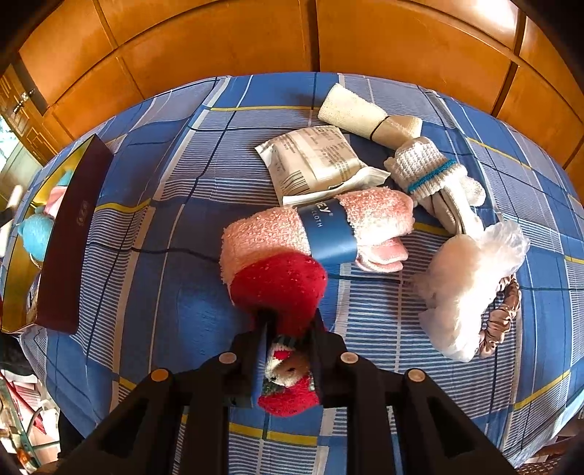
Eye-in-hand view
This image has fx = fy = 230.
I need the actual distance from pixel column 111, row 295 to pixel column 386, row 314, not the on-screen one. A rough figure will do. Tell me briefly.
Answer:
The 3D distance between pixel column 111, row 295 and pixel column 386, row 314 comes to 9 in.
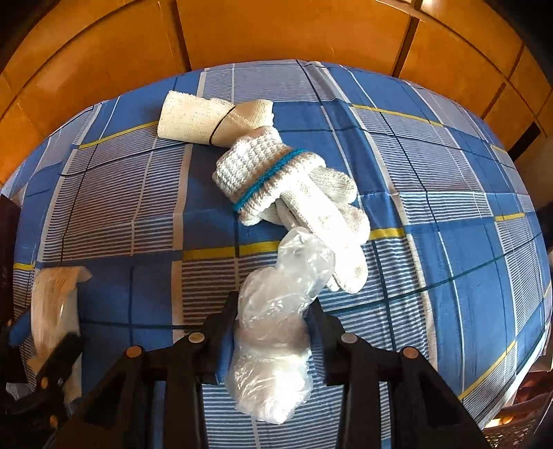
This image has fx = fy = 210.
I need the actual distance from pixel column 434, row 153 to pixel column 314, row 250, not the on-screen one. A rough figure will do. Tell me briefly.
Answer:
The 3D distance between pixel column 434, row 153 and pixel column 314, row 250 comes to 8 in.
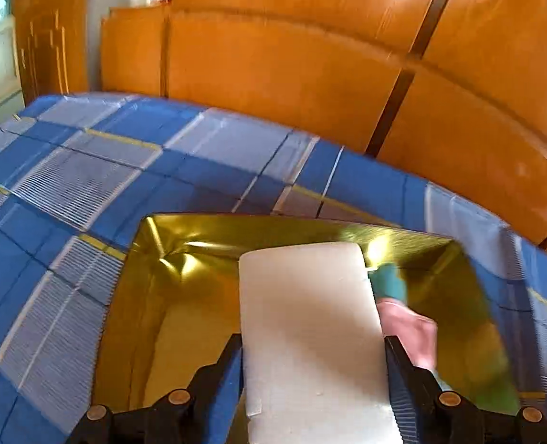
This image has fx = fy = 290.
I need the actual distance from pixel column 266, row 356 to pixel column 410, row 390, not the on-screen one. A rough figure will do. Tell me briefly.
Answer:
The 3D distance between pixel column 266, row 356 and pixel column 410, row 390 comes to 2 in.
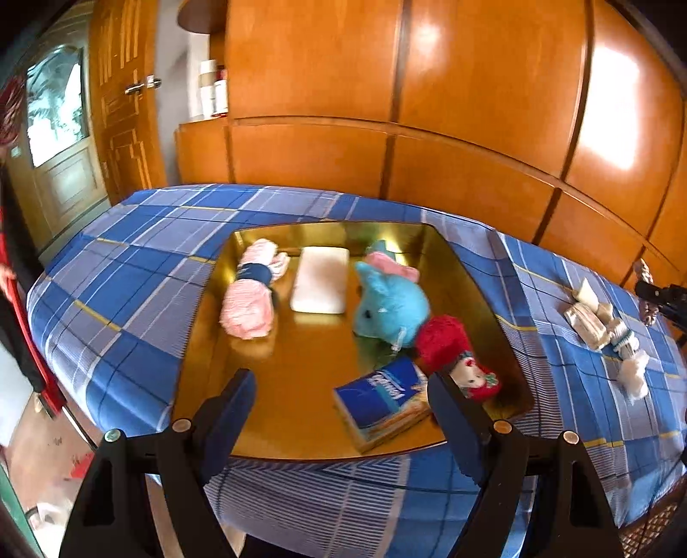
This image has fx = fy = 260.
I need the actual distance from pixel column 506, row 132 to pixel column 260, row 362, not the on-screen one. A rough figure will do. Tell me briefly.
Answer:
The 3D distance between pixel column 506, row 132 and pixel column 260, row 362 comes to 22 in.
